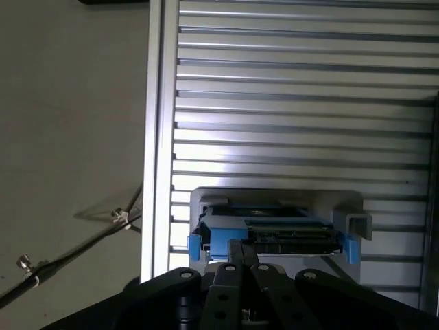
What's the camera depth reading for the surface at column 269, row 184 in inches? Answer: 13.5 inches.
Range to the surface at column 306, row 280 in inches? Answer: 4.3 inches.
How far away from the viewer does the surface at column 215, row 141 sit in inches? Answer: 13.6 inches.
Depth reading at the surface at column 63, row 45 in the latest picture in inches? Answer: 45.9 inches.
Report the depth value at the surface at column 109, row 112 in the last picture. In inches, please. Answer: 45.9 inches.
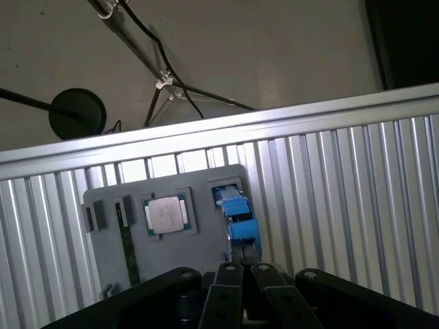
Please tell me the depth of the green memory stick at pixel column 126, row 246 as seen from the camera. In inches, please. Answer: 12.8 inches.
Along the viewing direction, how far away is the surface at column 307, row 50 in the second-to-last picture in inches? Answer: 13.3 inches.
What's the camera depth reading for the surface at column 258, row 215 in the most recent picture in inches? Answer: 13.5 inches.
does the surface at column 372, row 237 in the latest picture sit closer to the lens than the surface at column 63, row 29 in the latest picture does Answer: Yes.
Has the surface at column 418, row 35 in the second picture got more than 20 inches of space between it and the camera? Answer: Yes.
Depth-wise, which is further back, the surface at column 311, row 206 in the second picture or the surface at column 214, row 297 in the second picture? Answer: The surface at column 311, row 206 in the second picture.
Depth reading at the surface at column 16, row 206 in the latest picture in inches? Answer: 13.8 inches.
